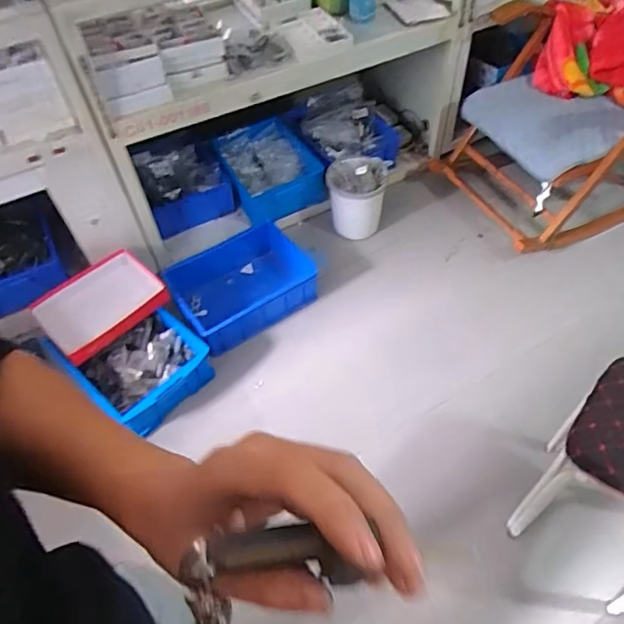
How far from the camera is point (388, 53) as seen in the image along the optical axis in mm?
1566

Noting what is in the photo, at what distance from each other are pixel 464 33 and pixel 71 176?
132.8cm

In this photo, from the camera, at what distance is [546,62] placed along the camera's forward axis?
170.0 centimetres

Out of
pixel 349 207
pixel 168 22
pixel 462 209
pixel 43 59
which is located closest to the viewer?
pixel 43 59

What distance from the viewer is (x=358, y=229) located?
5.865ft

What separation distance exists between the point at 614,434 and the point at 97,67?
1.361 metres

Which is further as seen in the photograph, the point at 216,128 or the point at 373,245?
the point at 216,128

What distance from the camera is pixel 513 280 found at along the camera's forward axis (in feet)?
5.476

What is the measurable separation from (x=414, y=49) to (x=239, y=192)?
2.374 ft

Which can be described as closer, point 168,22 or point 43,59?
point 43,59

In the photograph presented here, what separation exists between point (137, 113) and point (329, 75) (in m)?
0.575

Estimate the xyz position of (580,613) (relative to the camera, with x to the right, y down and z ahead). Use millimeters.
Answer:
(589, 661, 1124)

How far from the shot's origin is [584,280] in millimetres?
1627

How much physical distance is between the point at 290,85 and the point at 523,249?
904 mm

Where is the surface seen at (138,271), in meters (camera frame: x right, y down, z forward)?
(-0.531, -0.125, 1.583)

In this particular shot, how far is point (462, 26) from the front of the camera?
5.479 ft

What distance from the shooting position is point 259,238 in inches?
69.90

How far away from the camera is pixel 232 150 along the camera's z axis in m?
1.903

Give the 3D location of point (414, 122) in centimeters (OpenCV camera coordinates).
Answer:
(42.0, -77.6, 208.3)

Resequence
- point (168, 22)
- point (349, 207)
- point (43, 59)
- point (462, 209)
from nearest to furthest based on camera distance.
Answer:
1. point (43, 59)
2. point (168, 22)
3. point (349, 207)
4. point (462, 209)

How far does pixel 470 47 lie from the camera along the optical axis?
176.0 cm

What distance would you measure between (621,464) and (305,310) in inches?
42.86
